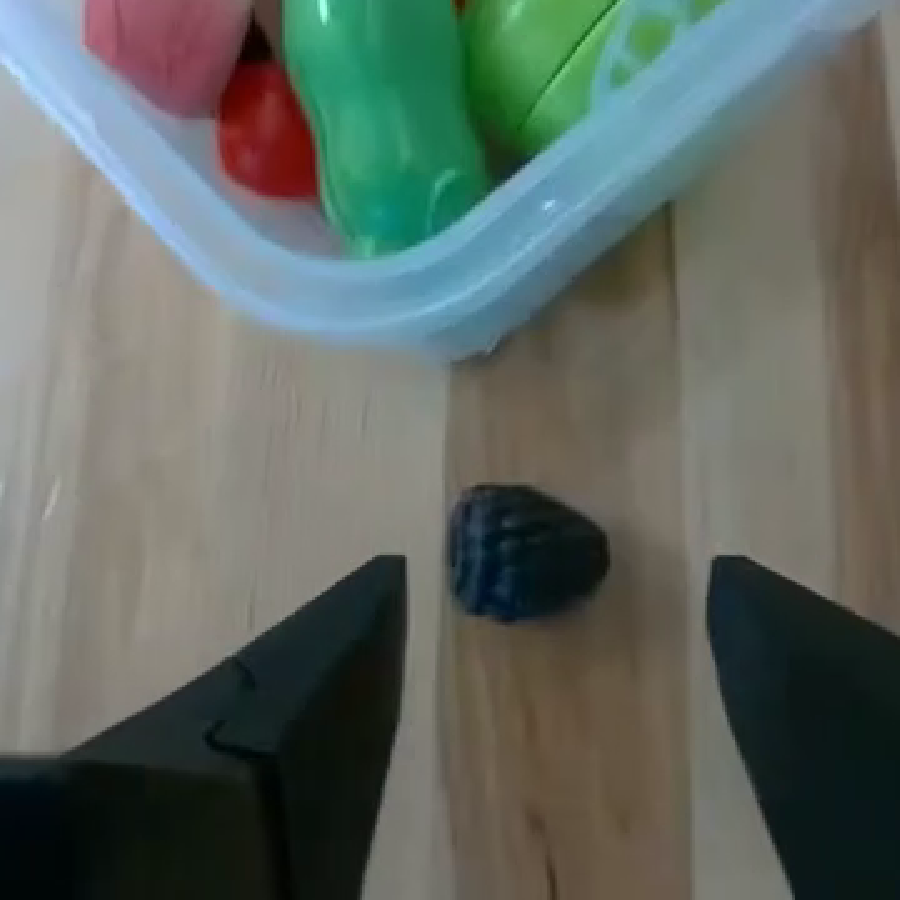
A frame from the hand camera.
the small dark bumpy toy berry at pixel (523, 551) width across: 3 centimeters.
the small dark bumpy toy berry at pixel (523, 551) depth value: 13 centimeters.
